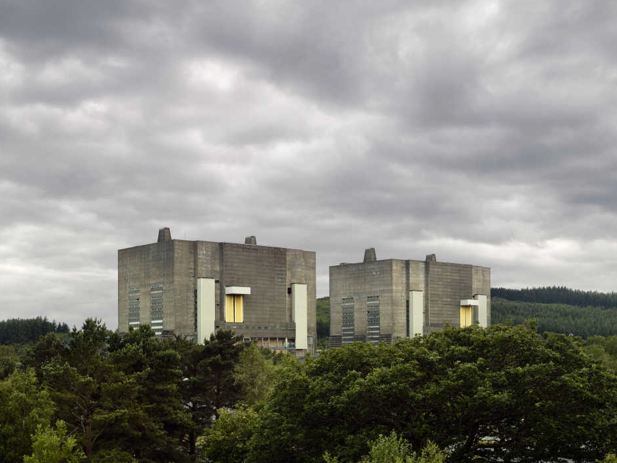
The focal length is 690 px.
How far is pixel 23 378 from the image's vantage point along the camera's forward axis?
2332 inches

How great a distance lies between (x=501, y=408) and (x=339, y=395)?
12225 mm

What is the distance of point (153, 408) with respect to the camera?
6549cm

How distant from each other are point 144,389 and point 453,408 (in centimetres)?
2870

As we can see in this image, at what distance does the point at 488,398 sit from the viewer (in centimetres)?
4888

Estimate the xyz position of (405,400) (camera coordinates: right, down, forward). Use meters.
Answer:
(7.41, 12.84, 52.54)

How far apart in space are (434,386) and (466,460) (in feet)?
21.9

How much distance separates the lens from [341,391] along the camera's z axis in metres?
55.5

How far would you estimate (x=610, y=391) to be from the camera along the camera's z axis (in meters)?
52.3

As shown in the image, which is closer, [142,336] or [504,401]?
[504,401]

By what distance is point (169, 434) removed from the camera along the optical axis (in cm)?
6868

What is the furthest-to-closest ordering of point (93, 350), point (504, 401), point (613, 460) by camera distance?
point (93, 350), point (504, 401), point (613, 460)

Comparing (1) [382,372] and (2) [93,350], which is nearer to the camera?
(1) [382,372]

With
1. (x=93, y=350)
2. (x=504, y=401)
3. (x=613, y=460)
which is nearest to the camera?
(x=613, y=460)

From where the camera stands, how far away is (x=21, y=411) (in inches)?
2086

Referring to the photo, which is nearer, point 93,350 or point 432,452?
point 432,452

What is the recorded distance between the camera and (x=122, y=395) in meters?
60.8

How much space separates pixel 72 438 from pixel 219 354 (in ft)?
92.0

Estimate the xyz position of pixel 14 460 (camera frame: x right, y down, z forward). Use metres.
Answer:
(-22.19, 17.28, 52.19)

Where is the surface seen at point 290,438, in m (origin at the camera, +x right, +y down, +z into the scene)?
(-1.41, 16.11, 53.82)

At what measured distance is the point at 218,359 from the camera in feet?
248

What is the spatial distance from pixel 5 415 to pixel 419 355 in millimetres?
32257

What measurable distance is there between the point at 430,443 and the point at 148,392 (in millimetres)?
31297
